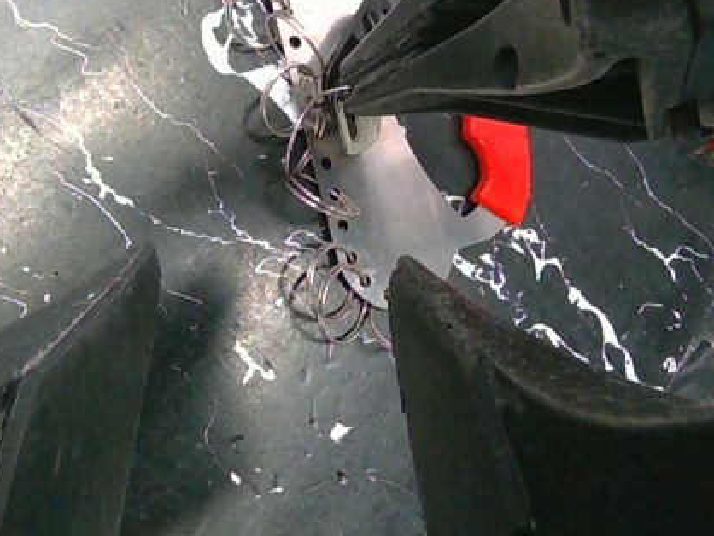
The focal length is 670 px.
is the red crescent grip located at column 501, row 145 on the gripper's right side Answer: Yes
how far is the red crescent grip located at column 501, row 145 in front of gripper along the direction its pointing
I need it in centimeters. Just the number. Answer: 8.1
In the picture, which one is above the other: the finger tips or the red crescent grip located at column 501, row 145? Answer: The red crescent grip located at column 501, row 145
